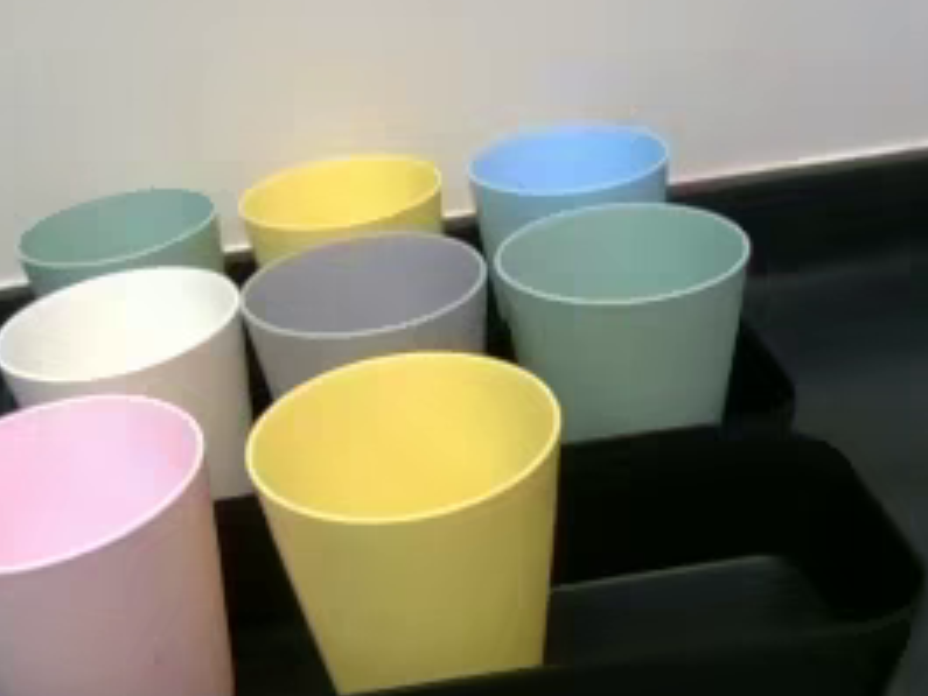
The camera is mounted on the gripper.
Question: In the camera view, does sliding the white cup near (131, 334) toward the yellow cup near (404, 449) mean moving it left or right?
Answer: right

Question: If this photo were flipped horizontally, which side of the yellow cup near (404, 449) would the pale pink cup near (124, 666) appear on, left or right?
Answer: right

